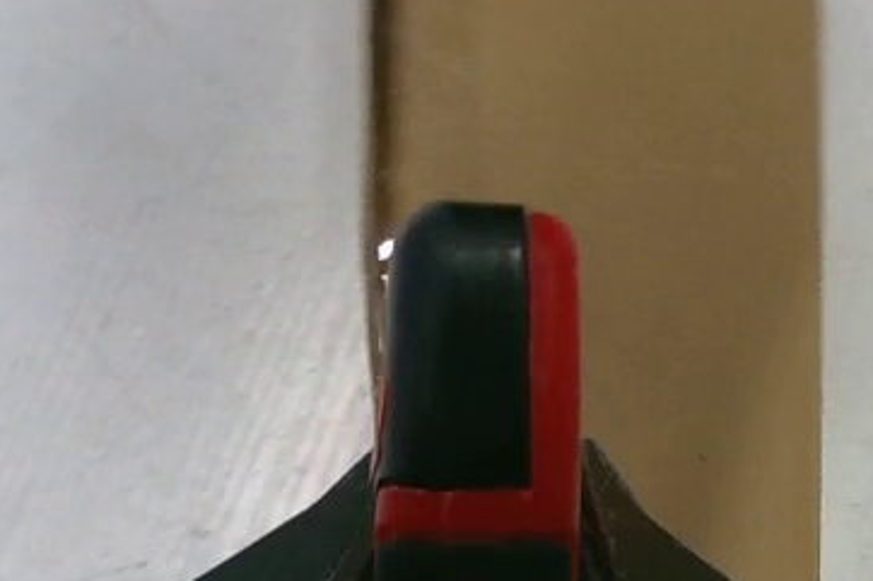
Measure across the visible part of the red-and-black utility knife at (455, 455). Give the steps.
Real size ≈ 2.0 cm
Edges: (375, 455), (579, 455)
Apparent size = 579 − 375 = 204 px
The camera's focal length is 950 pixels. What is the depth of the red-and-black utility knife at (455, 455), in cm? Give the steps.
Depth = focal length × real size ÷ apparent size = 950 × 2.0 ÷ 204 = 9.3 cm
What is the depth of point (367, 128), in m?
0.248
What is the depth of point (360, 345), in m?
0.248
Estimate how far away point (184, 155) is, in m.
0.245
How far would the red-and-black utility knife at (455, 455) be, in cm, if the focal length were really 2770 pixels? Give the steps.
Depth = focal length × real size ÷ apparent size = 2770 × 2.0 ÷ 204 = 27.2 cm
